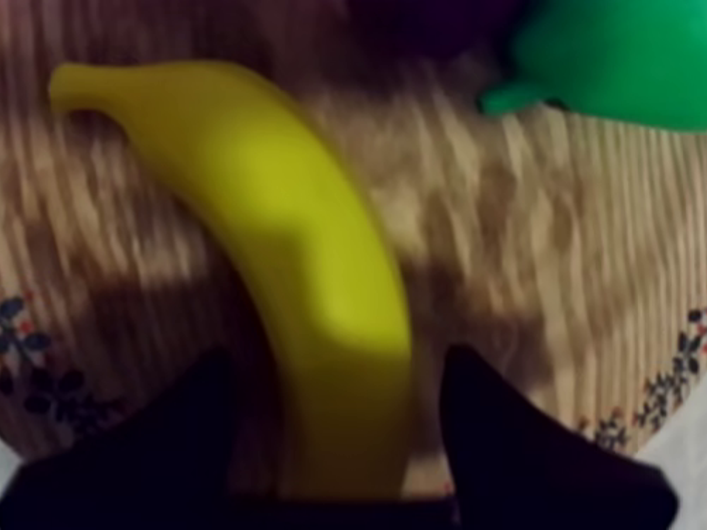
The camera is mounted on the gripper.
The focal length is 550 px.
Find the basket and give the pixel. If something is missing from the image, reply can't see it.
can't see it
How far is the point at x=122, y=44 from me, looking through this camera? (Unit: centimetres)
11.8 centimeters
does the point at x=229, y=269 sit further than 5 centimeters away from the lens
Answer yes or no.
Yes
The banana near x=294, y=240 — depth? (Unit: centimetres)
If something is missing from the image, reply can't see it.
10.3 centimeters
